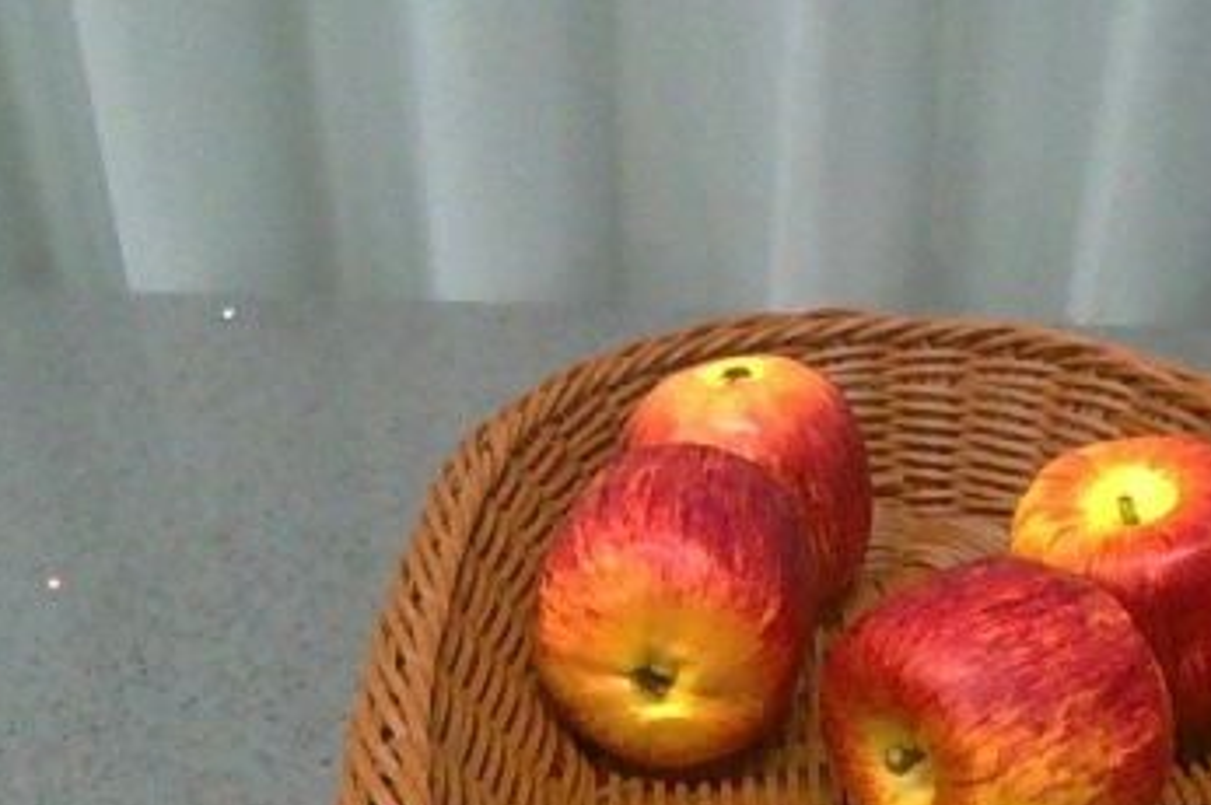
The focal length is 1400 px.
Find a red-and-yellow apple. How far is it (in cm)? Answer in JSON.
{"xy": [680, 579], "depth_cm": 29.8}
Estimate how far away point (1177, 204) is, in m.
0.636
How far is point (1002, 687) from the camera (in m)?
0.262
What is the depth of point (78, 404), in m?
0.546
